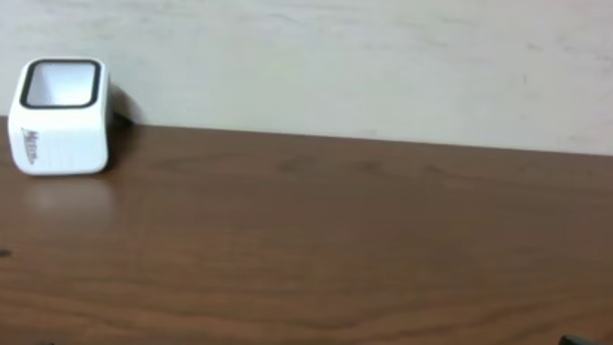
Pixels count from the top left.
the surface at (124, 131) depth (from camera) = 0.584 metres.
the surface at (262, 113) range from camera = 0.594 metres.
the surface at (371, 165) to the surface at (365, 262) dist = 0.182 metres.
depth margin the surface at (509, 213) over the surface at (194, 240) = 0.080 metres.
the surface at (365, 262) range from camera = 0.394 metres.
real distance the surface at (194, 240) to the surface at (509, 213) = 0.309 metres.
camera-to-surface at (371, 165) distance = 0.555 metres.
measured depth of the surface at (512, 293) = 0.374 metres.
